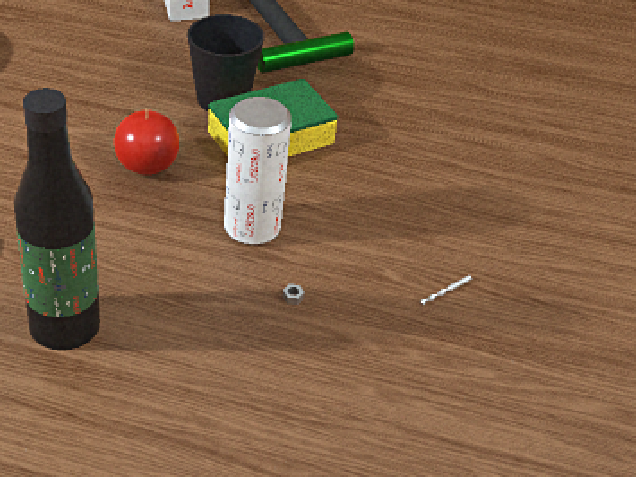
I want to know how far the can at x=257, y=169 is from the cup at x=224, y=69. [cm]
19.7 cm
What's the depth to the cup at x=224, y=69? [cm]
108.2 cm
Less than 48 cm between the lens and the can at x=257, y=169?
no
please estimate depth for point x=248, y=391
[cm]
86.6 cm
